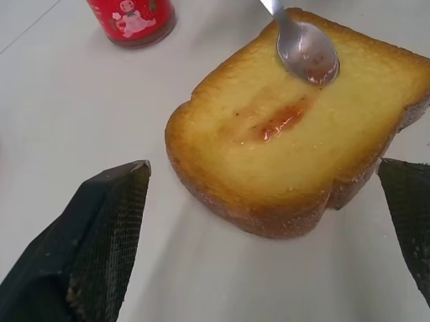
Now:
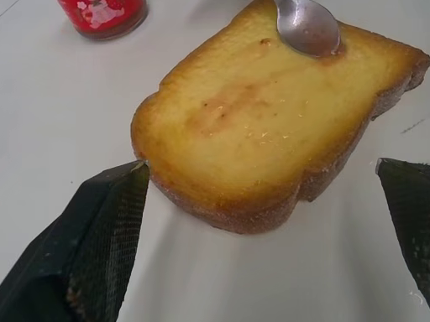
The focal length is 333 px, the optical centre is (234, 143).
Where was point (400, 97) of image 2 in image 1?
[425, 111]
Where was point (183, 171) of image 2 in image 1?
[217, 177]
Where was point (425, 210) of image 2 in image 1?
on the gripper
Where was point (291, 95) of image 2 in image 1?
[320, 106]
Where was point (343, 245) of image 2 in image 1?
[369, 252]
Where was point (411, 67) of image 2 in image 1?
out of view
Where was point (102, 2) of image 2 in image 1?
[136, 13]
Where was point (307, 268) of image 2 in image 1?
[335, 274]
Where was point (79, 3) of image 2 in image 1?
[114, 14]
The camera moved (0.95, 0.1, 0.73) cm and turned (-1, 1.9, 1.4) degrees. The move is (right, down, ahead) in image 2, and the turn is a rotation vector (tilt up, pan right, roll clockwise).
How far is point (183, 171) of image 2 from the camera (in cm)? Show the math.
Match in image 1: (217, 177)
Lens distortion: small
Corrected for the turn = (217, 177) rotated by (1, -1.9, -1.4) degrees = (207, 172)
Shift in x = 207 - 183 = 24 px
Pixels from centre = 207 - 234 = -27 px
Depth = (focal length * move right - pixels from centre * move ahead) / shift = (333 * 0.95 - (-27) * 0.73) / 24 = (316.35 - (-19.71)) / 24 = 336.06 / 24 = 14.0 cm
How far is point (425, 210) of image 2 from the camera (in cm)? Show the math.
Match in image 1: it moves with the camera, so can't triangulate
Depth by eye ~ 7.5 cm
